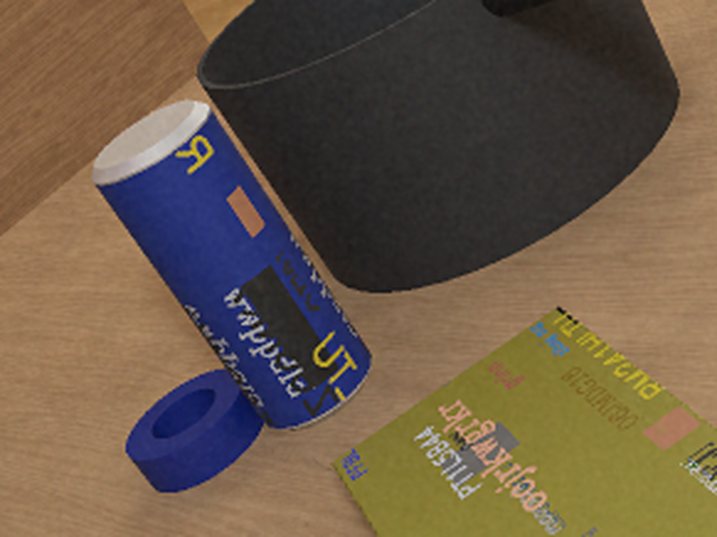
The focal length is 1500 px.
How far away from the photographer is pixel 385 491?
0.503 meters

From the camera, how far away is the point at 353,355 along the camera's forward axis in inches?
24.13

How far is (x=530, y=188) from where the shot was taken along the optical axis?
2.091 ft

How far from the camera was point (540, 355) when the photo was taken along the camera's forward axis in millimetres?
523

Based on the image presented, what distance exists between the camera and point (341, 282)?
2.351 feet

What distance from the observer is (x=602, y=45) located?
25.20 inches

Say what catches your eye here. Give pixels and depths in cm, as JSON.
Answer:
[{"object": "can", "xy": [232, 264], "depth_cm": 58.0}]

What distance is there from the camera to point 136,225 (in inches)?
22.74
